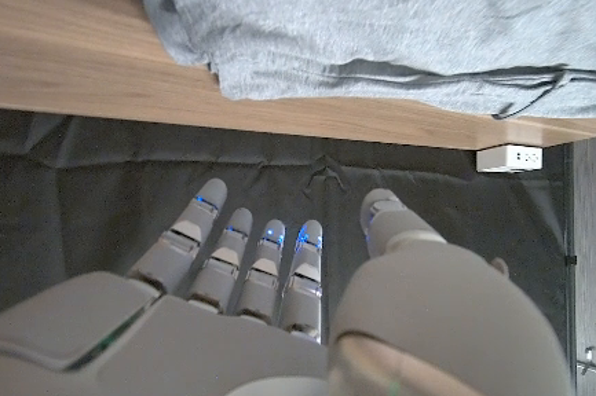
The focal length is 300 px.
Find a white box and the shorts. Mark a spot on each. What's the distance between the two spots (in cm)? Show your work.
White box: pixel (516, 156), depth ≈ 67.7 cm
Shorts: pixel (421, 41), depth ≈ 21.6 cm
Offset in the image plane ≈ 42.8 cm
Depth offset = 67.7 - 21.6 = 46.1 cm
Straight-line distance = sqrt(offset in the image plane^2 + depth offset^2) = sqrt(42.8^2 + 46.1^2) = 62.9 cm
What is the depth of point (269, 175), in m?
0.49
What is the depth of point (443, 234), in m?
0.67
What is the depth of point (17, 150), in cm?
35.8
